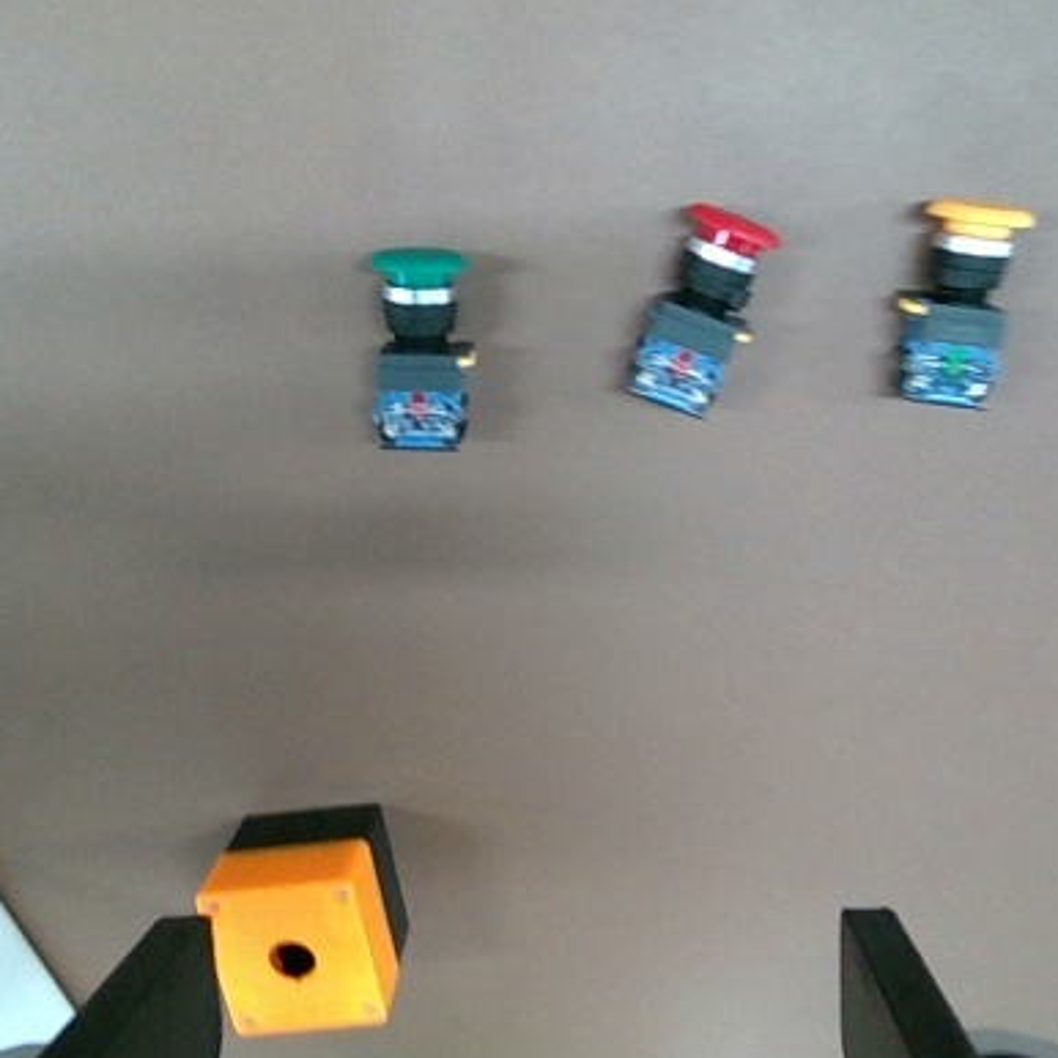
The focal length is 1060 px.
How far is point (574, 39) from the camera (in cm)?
40.4
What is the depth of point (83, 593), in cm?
48.4
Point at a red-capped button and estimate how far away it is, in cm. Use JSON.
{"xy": [730, 231], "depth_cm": 39.8}
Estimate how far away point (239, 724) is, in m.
0.50
